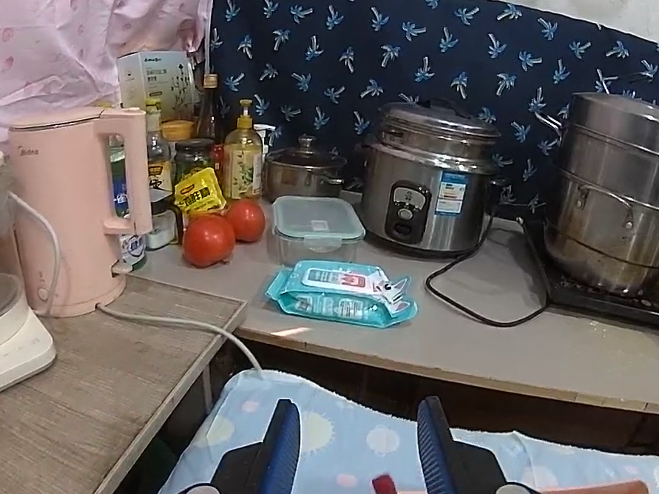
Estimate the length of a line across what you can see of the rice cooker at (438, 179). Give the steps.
Physical size ≈ 22.9 cm
Endpoints: (365, 171), (492, 186)
Size in the image = √((492 − 365)² + (186 − 171)²) = 128 px
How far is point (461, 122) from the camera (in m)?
0.732
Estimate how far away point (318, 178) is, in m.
0.936
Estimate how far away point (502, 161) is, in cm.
100.9
